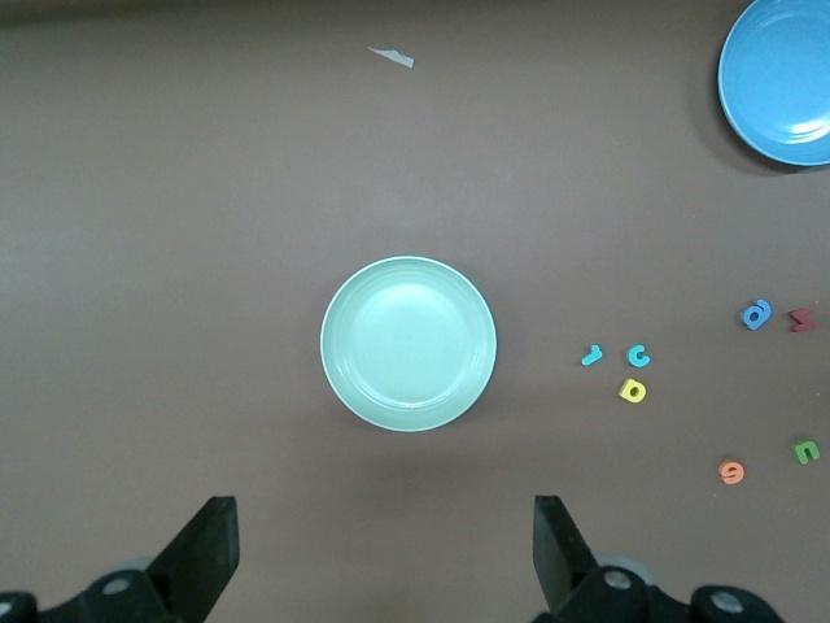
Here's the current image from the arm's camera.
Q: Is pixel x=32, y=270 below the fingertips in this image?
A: no
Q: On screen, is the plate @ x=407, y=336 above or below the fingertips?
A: above
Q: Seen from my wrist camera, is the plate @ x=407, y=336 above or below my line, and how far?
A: 0.3 centimeters up
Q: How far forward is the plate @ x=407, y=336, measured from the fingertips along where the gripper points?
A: 41.9 centimeters
